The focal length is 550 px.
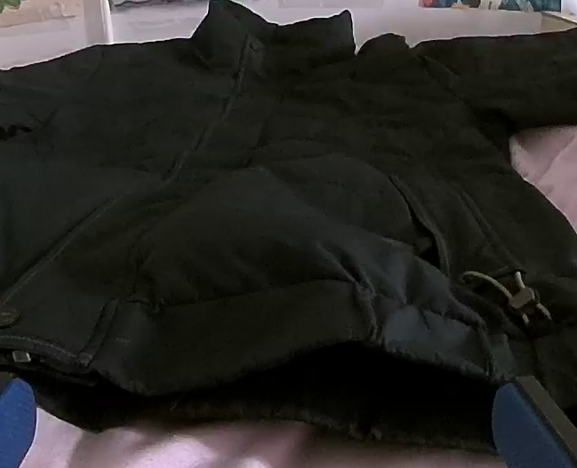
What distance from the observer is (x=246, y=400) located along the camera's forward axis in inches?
6.88

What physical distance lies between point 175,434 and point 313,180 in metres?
0.193

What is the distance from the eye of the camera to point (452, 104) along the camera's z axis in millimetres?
500

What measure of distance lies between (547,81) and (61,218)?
1.456 ft

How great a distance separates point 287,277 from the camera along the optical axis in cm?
19.7

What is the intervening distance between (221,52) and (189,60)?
0.047 meters

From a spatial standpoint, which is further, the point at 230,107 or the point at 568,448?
the point at 230,107

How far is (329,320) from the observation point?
0.172 metres

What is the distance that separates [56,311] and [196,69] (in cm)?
54.0

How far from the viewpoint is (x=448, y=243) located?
0.266 m

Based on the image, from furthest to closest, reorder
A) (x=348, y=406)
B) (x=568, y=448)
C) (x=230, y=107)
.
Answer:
(x=230, y=107) → (x=348, y=406) → (x=568, y=448)

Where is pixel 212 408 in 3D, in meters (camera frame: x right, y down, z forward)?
(-0.025, 0.059, 0.176)

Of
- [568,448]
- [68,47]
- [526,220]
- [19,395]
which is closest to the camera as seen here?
[568,448]

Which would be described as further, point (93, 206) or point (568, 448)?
point (93, 206)

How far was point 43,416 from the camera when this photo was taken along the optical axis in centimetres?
19.0

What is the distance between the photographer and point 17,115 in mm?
527

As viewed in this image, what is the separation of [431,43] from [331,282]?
0.507 metres

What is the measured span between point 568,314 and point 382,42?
50.5 centimetres

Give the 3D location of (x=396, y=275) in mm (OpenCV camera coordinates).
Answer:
(40, 16, 201)

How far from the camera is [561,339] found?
0.175 meters

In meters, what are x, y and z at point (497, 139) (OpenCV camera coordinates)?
(0.187, -0.083, 0.457)

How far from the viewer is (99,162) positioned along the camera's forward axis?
47.3 centimetres

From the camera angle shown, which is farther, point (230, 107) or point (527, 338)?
point (230, 107)
